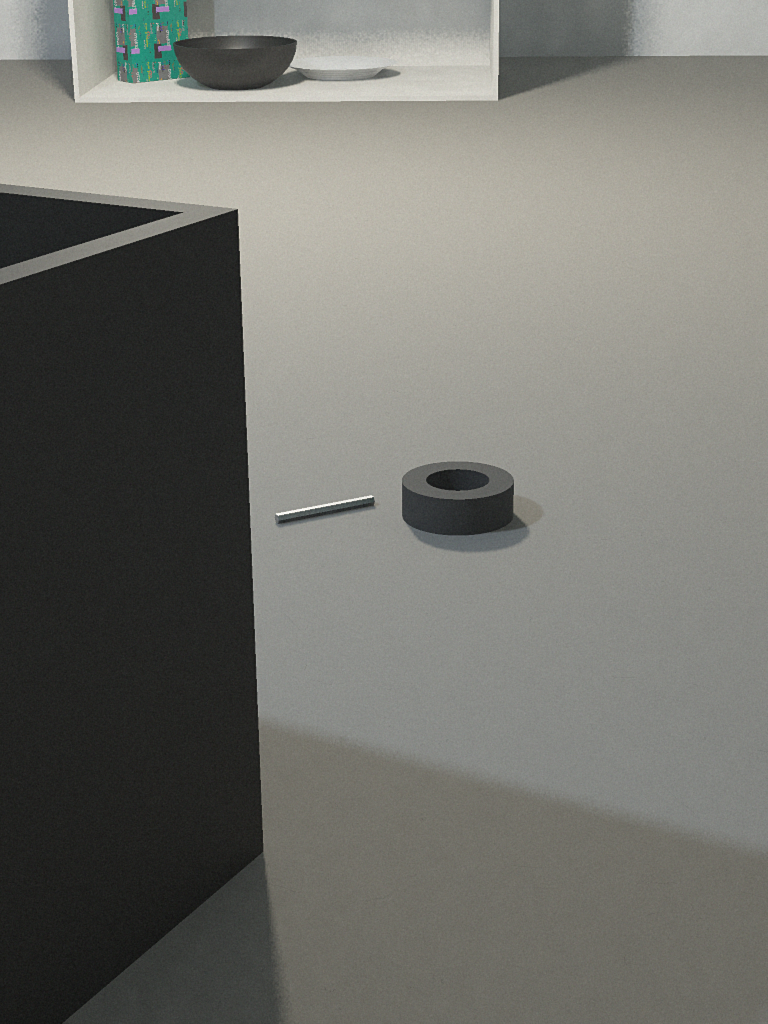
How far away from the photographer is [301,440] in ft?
3.354

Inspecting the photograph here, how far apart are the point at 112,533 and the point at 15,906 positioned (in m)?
0.106

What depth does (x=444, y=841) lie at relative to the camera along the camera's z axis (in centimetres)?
61.6

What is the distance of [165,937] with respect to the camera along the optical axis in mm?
565

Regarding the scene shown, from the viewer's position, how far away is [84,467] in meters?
0.489

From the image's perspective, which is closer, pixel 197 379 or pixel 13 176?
pixel 197 379

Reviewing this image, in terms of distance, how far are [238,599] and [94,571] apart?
7.8 centimetres

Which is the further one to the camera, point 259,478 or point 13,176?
point 13,176

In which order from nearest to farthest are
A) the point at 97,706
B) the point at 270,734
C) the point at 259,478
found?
the point at 97,706
the point at 270,734
the point at 259,478

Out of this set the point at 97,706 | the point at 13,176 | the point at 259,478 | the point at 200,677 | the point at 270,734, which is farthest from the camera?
the point at 13,176

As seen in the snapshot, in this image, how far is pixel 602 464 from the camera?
978 millimetres

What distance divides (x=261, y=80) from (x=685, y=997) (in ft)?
6.417

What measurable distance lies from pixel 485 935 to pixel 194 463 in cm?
17.4

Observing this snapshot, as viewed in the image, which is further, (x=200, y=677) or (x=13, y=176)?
(x=13, y=176)

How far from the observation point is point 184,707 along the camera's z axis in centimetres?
55.3

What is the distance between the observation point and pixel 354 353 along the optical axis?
1191 millimetres

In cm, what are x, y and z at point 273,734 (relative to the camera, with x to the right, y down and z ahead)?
(-4.2, 8.6, 69.0)

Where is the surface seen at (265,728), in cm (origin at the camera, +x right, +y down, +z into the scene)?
(-4.6, 8.4, 69.5)

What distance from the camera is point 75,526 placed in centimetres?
49.0

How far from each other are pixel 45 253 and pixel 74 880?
193mm

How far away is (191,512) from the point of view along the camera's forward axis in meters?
0.539

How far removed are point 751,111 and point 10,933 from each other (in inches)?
73.51

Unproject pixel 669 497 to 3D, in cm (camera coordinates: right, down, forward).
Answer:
(14.8, -0.7, 92.9)
